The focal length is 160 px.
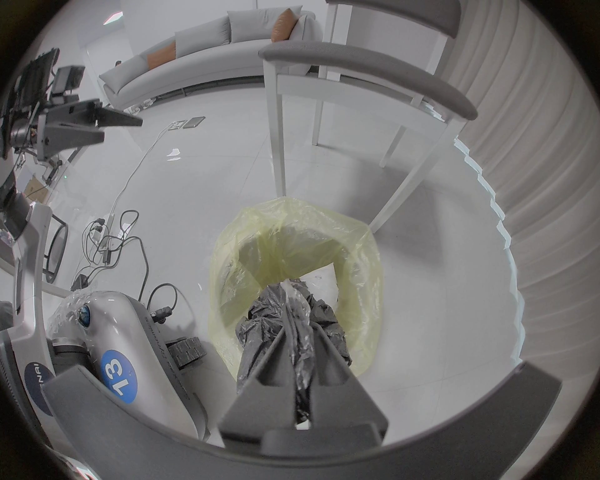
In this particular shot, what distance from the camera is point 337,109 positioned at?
903 millimetres

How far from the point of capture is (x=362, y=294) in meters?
0.202

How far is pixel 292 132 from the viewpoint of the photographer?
0.755 m

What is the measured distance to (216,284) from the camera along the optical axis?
206mm

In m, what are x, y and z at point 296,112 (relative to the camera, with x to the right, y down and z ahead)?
(-0.020, -0.803, 0.855)

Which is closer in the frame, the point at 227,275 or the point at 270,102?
the point at 227,275

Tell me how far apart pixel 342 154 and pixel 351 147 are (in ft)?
0.294

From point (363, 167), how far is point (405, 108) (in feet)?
1.611

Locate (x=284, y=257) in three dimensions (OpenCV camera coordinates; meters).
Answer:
(-0.027, 0.028, 0.288)

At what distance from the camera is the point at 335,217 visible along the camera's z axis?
0.241 metres

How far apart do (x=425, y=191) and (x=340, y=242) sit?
0.704 m

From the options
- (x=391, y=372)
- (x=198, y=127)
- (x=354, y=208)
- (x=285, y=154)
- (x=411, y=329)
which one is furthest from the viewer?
(x=198, y=127)

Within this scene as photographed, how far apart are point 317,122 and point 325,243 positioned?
2.072 feet

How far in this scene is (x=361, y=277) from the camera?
0.210 m

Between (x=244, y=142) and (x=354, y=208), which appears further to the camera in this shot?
(x=244, y=142)

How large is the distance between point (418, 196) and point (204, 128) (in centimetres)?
123.8

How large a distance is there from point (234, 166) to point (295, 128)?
0.401 metres

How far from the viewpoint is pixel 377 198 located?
58.7 cm

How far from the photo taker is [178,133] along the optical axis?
786mm

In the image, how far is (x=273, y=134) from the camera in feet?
1.106

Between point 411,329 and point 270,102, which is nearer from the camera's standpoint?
point 270,102

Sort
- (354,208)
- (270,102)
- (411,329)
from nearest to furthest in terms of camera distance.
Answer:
(270,102) < (411,329) < (354,208)

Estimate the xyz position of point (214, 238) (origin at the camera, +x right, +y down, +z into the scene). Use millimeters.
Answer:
(-281, -9, 501)
